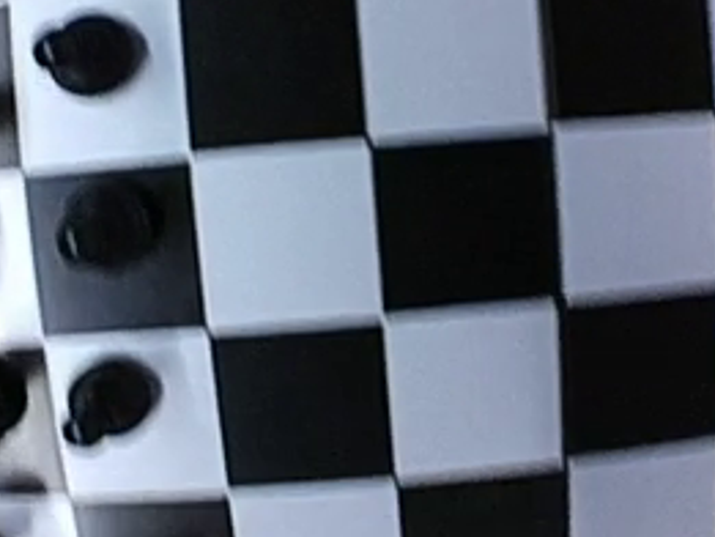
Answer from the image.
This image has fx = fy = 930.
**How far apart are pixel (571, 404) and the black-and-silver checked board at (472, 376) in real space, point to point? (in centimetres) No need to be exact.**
2 centimetres.

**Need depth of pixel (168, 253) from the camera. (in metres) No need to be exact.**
0.16 metres.

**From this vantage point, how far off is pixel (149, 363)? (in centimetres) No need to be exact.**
17 centimetres.

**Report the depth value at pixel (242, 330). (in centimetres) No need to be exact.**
17 centimetres.

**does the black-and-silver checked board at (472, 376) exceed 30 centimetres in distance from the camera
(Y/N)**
N.

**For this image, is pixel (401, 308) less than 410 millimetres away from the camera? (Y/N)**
Y.

